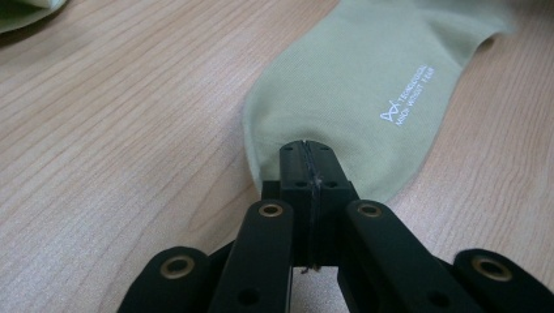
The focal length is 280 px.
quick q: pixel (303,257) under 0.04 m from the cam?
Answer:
No
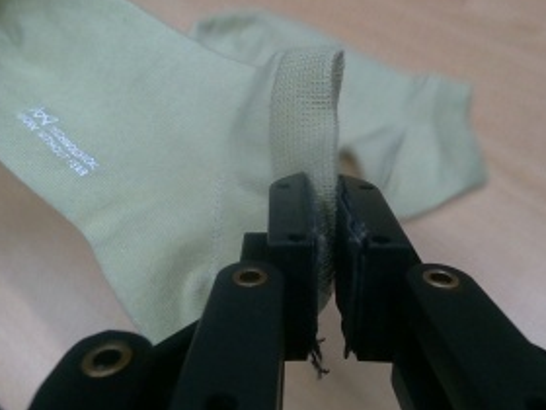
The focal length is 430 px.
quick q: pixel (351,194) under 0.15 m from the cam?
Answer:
Yes
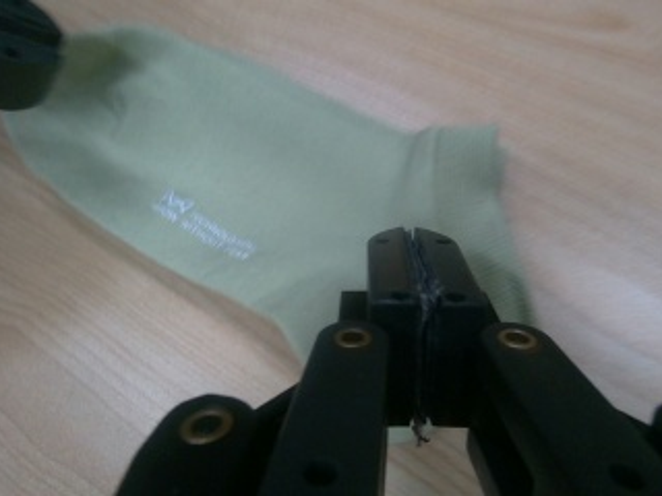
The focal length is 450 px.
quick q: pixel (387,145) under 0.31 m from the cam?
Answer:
Yes
